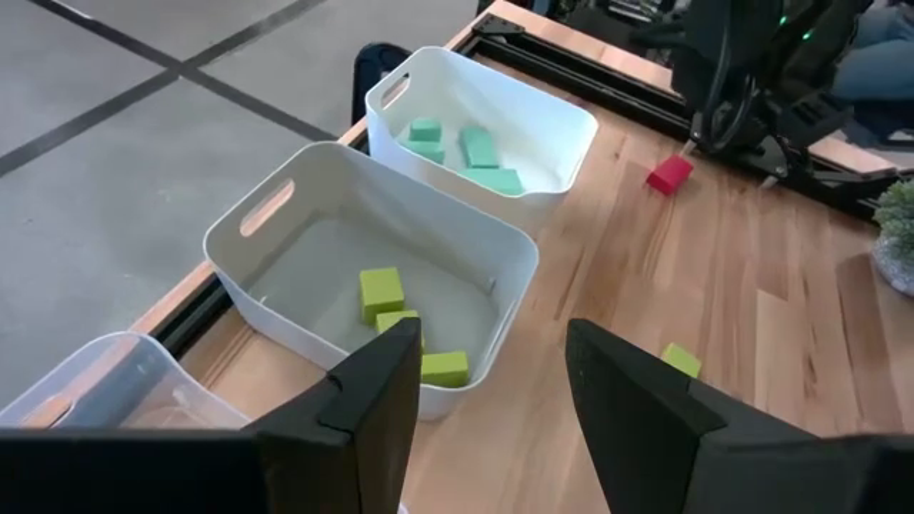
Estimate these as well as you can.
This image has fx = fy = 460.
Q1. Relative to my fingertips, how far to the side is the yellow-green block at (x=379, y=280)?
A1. Roughly 72 millimetres left.

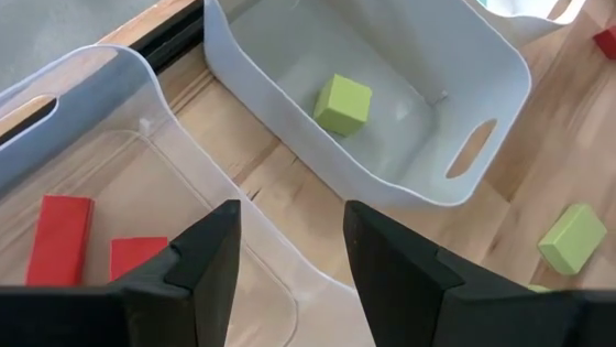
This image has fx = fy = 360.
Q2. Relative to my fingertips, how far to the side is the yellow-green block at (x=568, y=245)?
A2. Roughly 239 millimetres right.

